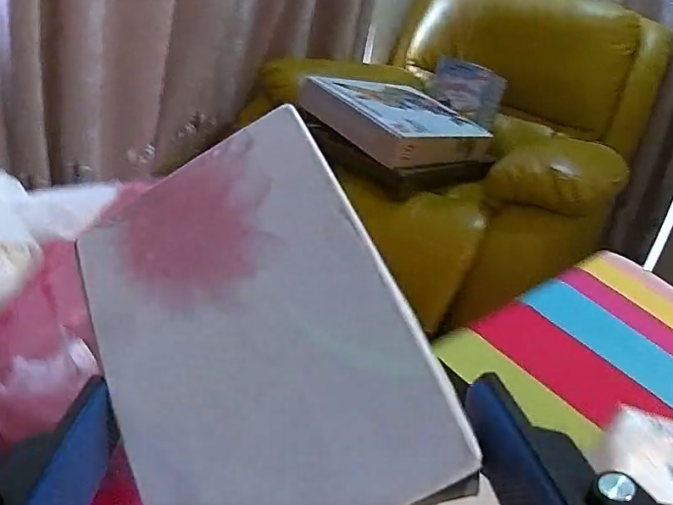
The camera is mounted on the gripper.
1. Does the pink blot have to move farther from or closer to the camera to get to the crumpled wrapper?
farther
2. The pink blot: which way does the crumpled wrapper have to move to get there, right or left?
left
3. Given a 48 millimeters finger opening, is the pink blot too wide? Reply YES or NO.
NO
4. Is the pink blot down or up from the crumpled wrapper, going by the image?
up
